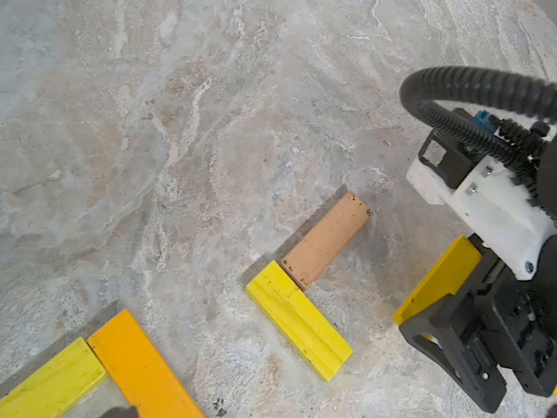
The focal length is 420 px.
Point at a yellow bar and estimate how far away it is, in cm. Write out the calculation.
Position in the image: (320, 344)
Opposite edges: (259, 273), (340, 366)
Span in pixels = sqrt((340 - 259)**2 + (366 - 273)**2) = 123 px
Real span ~ 8.8 cm
Depth = focal length * real span / span in pixels = 420 * 8.8 / 123 = 30.0 cm
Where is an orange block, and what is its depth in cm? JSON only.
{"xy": [170, 415], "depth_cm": 26.6}
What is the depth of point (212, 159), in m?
0.356
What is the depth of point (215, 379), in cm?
29.3
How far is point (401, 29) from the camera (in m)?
0.479
